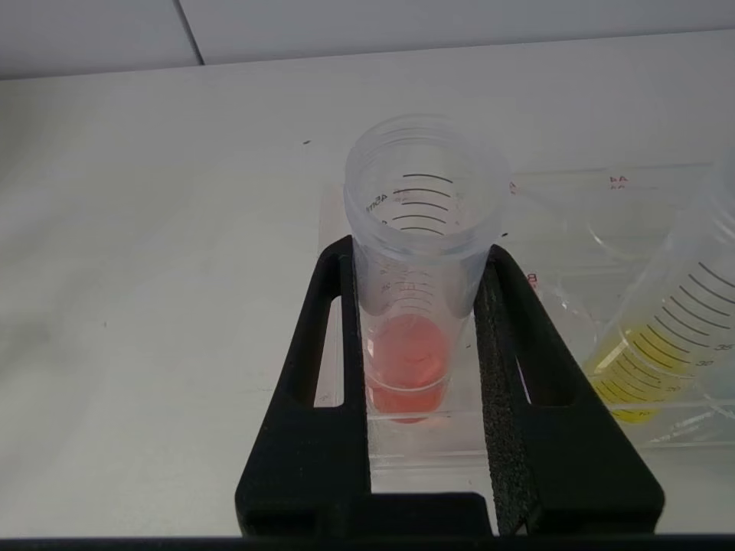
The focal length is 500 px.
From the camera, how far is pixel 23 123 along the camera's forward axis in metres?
0.31

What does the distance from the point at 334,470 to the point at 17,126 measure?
34.6cm

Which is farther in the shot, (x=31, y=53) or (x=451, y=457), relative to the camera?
(x=31, y=53)

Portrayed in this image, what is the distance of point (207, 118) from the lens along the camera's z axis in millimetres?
302

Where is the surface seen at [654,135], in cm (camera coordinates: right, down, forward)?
(16.0, -7.8, 27.0)

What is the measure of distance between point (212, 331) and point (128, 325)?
41 millimetres

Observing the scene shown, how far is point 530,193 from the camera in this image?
0.26m

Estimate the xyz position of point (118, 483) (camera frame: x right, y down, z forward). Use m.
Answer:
(-0.099, 0.083, 0.197)

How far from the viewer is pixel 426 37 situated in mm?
317

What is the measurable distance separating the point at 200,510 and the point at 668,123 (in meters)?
0.30

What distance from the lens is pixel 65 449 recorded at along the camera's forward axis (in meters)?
0.21

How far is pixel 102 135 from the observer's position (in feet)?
0.99

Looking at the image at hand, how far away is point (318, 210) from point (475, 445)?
0.456 feet

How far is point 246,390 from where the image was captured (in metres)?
0.21

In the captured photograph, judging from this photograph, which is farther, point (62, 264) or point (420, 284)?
point (62, 264)

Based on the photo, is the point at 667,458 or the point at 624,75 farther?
the point at 624,75

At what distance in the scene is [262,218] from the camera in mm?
260

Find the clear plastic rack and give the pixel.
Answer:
(676, 427)
